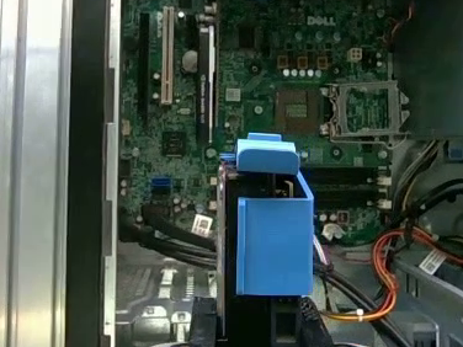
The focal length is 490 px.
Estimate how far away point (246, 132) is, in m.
0.439
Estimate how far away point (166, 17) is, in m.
0.427
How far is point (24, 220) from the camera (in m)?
0.436
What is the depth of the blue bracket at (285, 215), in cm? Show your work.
Physical size ≈ 1.9 cm
Edge pixels: (237, 215), (312, 215)
Apparent size = 312 - 237 = 75 px
Distance from the camera = focal length · physical size / apparent size = 490 · 1.9 / 75 = 12.4 cm
